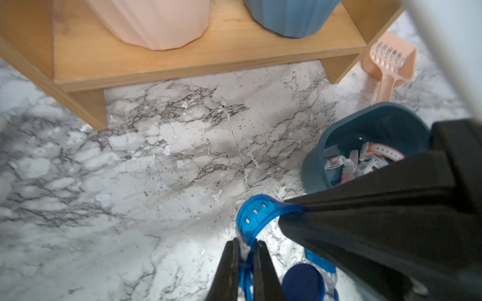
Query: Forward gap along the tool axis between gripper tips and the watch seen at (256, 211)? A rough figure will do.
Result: The watch seen at (256, 211): 1 cm.
